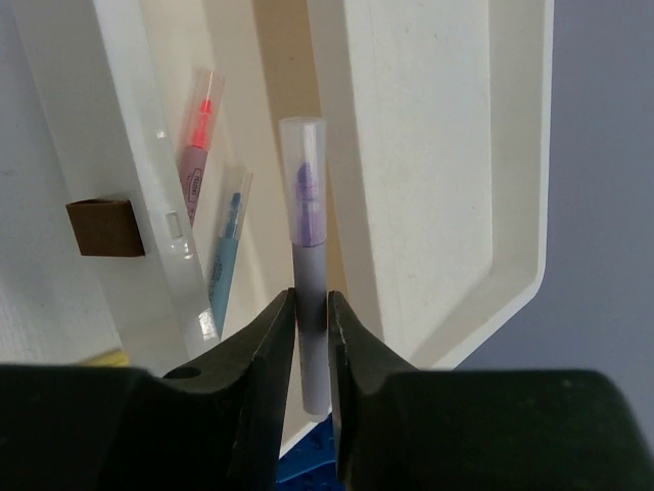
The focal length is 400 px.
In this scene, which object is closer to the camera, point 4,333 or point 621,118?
point 4,333

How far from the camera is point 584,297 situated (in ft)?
1.302

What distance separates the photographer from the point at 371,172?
18.3 centimetres

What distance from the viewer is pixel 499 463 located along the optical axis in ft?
0.097

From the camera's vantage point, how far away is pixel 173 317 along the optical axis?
0.144 metres

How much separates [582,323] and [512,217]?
172 mm

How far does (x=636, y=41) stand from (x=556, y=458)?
0.408 metres

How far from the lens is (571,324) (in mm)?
413

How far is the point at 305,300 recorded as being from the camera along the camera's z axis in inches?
5.78

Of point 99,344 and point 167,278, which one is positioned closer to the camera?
point 167,278

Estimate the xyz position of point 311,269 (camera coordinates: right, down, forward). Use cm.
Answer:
(-0.6, 0.6, 14.3)

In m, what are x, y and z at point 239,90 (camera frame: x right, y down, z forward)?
(-0.063, -0.116, 0.286)

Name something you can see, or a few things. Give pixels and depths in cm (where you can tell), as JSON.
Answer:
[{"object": "white plastic drawer", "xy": [246, 61], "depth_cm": 27.2}, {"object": "purple clear-capped marker", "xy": [308, 247]}]

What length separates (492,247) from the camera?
0.337m

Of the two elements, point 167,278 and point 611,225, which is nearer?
point 167,278

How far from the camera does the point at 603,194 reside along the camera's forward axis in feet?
1.180

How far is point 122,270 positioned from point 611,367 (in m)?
0.455

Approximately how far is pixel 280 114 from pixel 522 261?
0.228 meters
